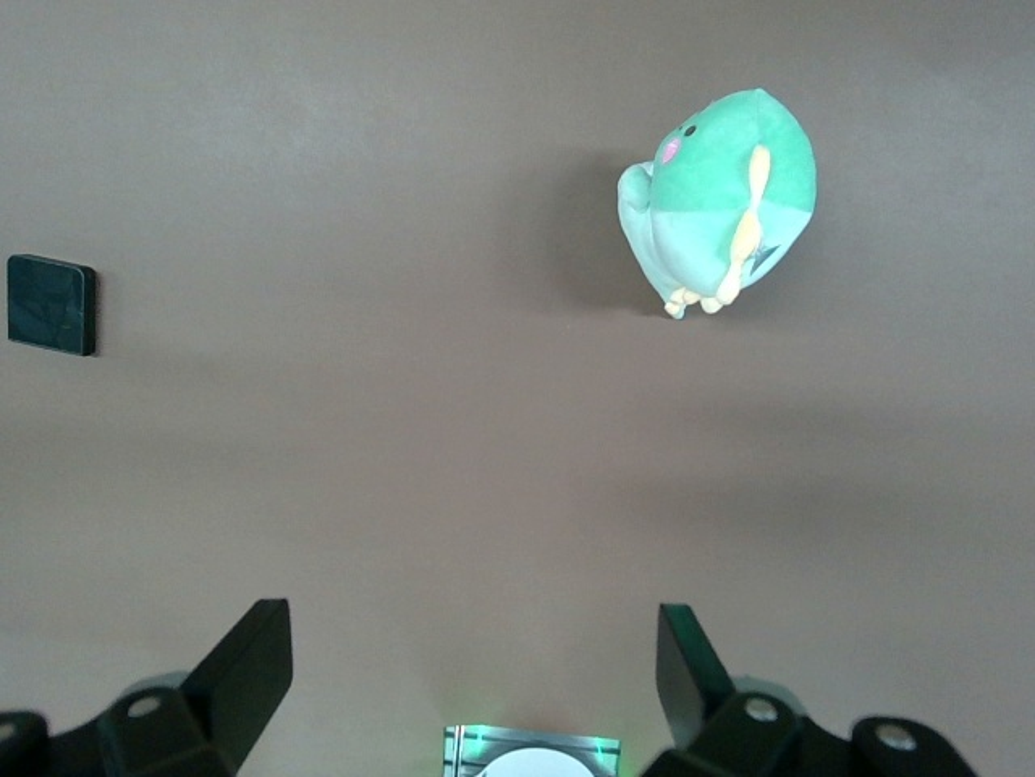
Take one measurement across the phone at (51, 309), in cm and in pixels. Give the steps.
Real size ≈ 8.3 cm
Edges: (51, 259), (51, 348)
Size in pixels = 348 − 259 = 89 px
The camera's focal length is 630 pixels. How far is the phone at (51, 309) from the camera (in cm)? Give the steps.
Distance = focal length × real size ÷ size in pixels = 630 × 8.3 ÷ 89 = 58.8 cm
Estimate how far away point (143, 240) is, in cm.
57.3
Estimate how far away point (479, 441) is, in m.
0.60
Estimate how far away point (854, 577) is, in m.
0.62
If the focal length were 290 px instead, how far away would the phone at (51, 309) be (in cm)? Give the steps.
Distance = focal length × real size ÷ size in pixels = 290 × 8.3 ÷ 89 = 27.0 cm
